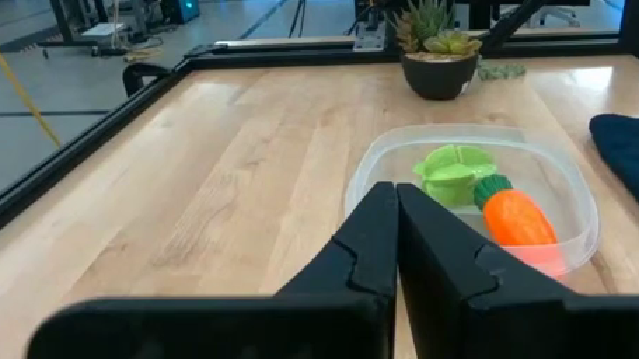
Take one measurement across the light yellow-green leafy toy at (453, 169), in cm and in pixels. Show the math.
Physical size ≈ 4.5 cm
Endpoints: (432, 152), (474, 187)
Apparent size = √((474 − 432)² + (187 − 152)²) = 55 px
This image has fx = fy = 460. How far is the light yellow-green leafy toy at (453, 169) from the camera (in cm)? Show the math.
Depth = focal length × physical size / apparent size = 460 × 4.5 / 55 = 37.6 cm
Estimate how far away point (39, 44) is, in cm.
425.2
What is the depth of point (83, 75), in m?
3.623
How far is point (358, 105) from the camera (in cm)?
59.7
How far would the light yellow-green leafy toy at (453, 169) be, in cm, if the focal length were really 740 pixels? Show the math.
Depth = focal length × physical size / apparent size = 740 × 4.5 / 55 = 60.5 cm
